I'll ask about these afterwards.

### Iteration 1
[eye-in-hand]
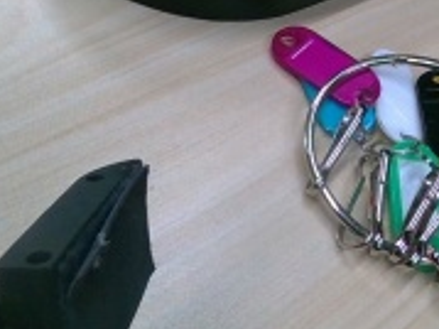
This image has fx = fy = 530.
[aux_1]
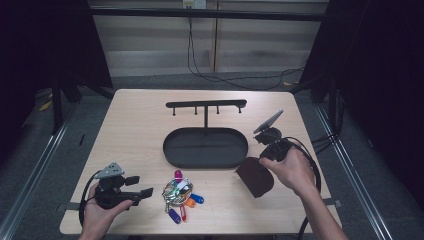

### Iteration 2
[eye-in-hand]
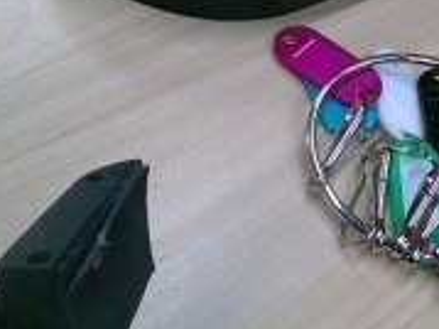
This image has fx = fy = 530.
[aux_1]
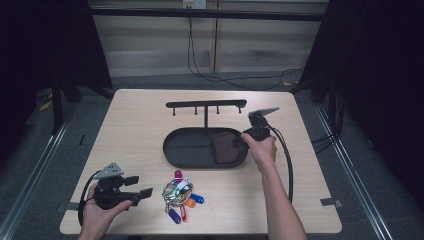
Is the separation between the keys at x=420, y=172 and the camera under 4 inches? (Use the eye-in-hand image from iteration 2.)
Nope
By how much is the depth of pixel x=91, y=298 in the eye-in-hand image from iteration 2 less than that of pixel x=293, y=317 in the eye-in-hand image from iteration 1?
3.1 inches
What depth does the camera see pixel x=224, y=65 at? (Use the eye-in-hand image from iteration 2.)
8.0 inches
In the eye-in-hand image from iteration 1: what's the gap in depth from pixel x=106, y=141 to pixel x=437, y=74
1.5 inches
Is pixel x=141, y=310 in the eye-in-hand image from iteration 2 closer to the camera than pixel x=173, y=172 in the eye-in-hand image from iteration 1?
Yep
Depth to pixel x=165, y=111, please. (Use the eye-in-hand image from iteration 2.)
7.3 inches
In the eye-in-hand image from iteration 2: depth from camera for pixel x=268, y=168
7.2 inches
